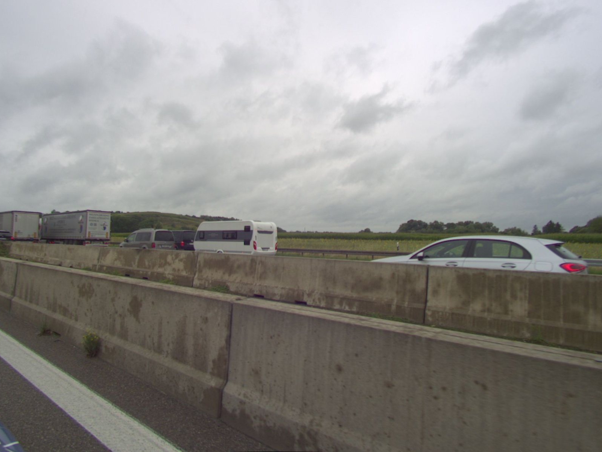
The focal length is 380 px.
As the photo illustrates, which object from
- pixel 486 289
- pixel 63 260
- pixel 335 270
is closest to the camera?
pixel 486 289

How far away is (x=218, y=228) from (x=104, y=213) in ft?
65.1

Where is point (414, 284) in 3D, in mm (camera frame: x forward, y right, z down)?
(6117, 1792, 910)

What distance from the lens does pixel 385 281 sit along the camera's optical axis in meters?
6.42

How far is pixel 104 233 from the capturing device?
37.7m

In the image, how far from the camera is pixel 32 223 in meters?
39.0

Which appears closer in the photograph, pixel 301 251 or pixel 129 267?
pixel 129 267

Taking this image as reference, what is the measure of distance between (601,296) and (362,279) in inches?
126

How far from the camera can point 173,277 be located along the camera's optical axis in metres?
10.1

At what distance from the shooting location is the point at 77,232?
38226mm

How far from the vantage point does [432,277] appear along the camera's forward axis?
19.9ft

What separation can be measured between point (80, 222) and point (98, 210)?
8.48 feet

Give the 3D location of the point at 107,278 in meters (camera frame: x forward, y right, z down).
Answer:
(11.72, -6.22, 1.66)

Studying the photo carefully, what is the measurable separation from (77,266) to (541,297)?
15215 mm

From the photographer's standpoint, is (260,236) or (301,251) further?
(301,251)

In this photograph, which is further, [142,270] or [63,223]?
[63,223]

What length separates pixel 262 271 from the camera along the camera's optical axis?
8.15 m

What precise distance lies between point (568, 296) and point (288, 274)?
4.57m

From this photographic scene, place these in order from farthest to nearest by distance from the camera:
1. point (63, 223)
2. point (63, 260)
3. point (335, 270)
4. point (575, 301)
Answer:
point (63, 223) → point (63, 260) → point (335, 270) → point (575, 301)

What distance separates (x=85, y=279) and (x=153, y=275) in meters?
2.79

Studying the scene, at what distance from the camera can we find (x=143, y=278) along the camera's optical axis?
1115 cm

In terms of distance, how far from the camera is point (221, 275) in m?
8.96

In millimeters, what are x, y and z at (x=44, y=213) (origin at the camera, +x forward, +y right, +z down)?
(39862, -28367, -1335)
